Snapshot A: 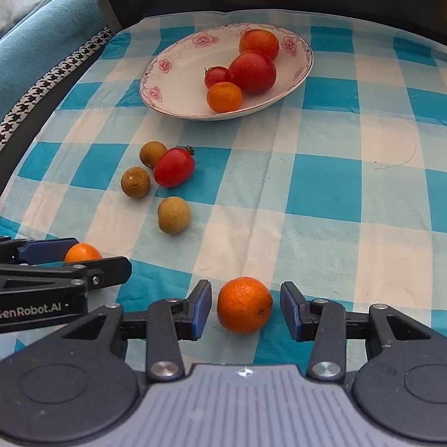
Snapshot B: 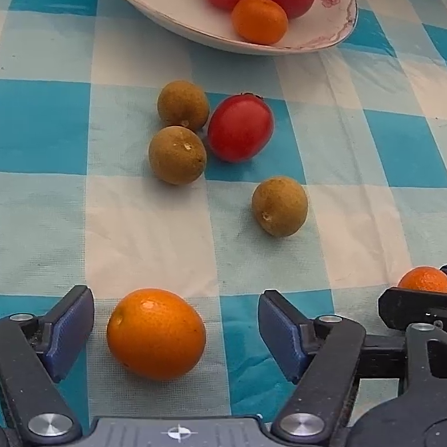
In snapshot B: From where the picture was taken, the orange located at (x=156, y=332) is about 0.137 metres away.
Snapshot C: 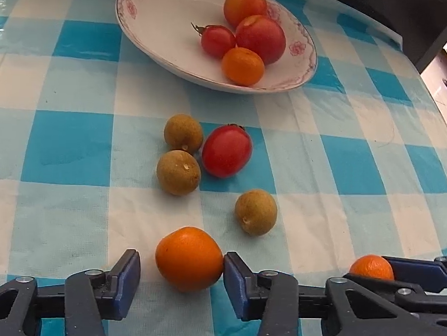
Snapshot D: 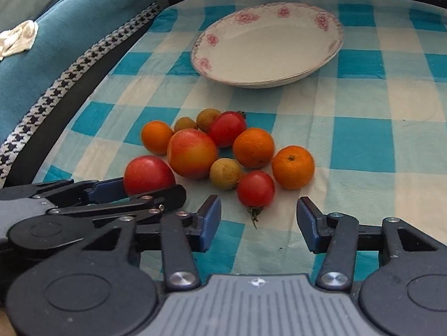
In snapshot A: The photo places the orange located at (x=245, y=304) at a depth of 0.132 metres.
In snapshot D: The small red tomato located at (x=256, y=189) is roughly 0.029 metres across.
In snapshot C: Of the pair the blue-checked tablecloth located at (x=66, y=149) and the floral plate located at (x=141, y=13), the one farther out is the floral plate.
